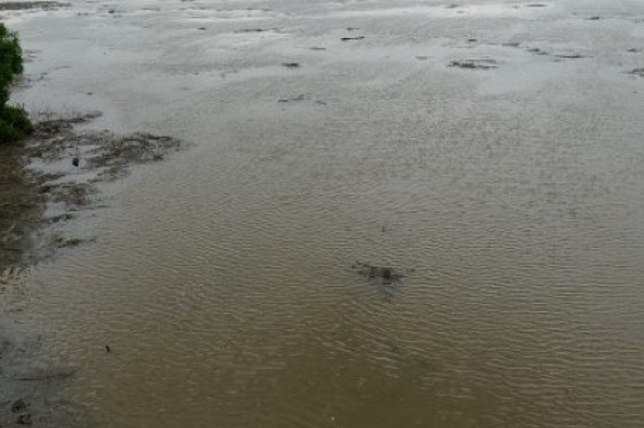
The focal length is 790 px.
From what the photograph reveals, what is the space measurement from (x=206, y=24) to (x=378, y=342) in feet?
107

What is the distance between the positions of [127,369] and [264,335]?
1.42 metres

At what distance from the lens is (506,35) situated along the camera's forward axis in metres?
30.7

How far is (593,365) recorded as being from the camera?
767 cm

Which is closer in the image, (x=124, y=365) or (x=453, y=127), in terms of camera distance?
(x=124, y=365)

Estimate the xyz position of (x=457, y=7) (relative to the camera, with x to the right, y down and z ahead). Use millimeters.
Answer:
(7374, -11248, 41992)

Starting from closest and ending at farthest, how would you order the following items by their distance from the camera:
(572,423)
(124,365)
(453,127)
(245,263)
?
(572,423) < (124,365) < (245,263) < (453,127)

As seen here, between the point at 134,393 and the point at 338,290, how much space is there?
275 centimetres

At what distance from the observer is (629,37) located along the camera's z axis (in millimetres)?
28942

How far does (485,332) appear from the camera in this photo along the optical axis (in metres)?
8.32

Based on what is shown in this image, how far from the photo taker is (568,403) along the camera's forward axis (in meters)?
7.13

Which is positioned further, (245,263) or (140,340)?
(245,263)

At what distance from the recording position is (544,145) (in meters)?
15.2

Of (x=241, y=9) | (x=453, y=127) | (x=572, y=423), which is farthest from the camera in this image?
(x=241, y=9)

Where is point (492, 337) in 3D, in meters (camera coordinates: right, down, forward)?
(1.78, 1.28, 8.24)

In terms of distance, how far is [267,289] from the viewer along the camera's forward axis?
31.5ft

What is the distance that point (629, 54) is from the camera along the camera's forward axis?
25326mm

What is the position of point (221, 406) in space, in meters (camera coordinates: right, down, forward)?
(-0.90, 1.75, 7.40)

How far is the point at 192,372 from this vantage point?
796 centimetres

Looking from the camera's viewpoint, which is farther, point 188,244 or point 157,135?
point 157,135

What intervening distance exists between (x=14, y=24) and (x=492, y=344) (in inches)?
1573

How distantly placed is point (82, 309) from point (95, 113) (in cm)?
1138

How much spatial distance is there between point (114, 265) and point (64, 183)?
408 cm
